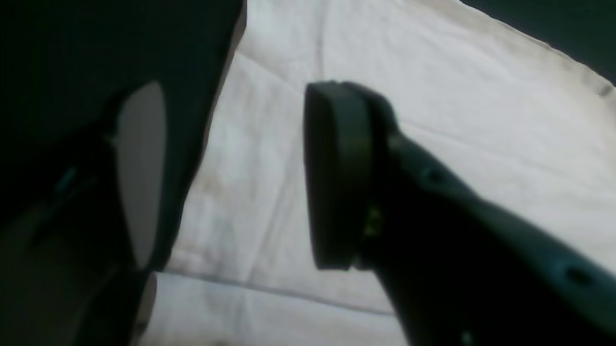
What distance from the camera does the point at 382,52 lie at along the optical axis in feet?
1.00

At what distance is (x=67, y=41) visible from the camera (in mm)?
204

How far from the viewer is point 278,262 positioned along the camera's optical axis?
0.874 feet

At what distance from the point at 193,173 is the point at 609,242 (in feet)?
1.23

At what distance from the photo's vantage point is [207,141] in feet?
0.80

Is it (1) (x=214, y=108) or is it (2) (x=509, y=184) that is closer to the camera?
(1) (x=214, y=108)

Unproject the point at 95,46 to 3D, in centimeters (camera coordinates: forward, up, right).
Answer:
(21.0, 6.5, -11.0)

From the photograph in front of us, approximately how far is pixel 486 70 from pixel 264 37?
19.0 centimetres

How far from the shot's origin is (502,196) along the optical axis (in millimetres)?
364

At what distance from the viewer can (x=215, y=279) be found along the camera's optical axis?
0.25m

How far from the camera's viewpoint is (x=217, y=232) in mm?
246

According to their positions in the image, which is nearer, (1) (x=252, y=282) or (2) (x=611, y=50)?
(1) (x=252, y=282)

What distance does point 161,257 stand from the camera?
0.756 feet

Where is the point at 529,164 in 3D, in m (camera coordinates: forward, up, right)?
(0.380, 0.008, 0.173)

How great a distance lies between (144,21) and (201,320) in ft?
0.55

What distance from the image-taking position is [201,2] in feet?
0.79

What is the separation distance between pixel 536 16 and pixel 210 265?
1.109 ft

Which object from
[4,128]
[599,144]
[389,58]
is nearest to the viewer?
[4,128]

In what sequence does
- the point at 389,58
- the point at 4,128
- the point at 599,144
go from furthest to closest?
1. the point at 599,144
2. the point at 389,58
3. the point at 4,128

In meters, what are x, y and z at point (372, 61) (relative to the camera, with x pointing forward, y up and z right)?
(0.302, 0.075, 0.042)

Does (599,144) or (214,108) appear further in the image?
(599,144)

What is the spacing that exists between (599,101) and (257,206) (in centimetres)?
34.4

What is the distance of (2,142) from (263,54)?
0.486 feet
